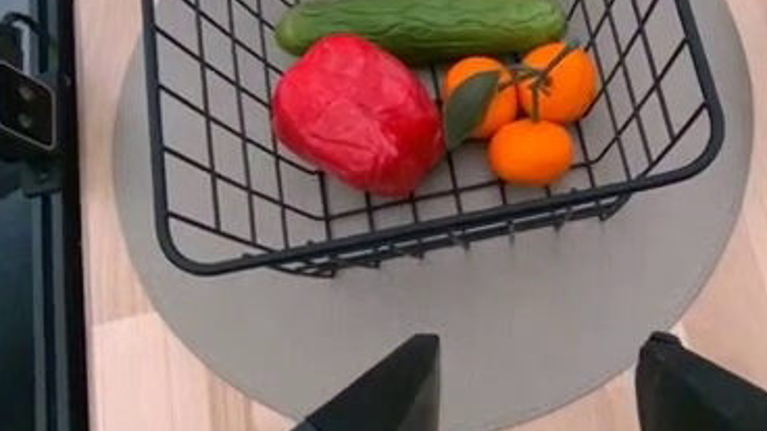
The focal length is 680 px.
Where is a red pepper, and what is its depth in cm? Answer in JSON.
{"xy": [359, 128], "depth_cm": 32.3}
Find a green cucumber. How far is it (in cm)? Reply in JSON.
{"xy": [432, 23], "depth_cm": 36.2}
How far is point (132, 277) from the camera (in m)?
0.39
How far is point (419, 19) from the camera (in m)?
0.36
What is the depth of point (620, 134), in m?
0.37
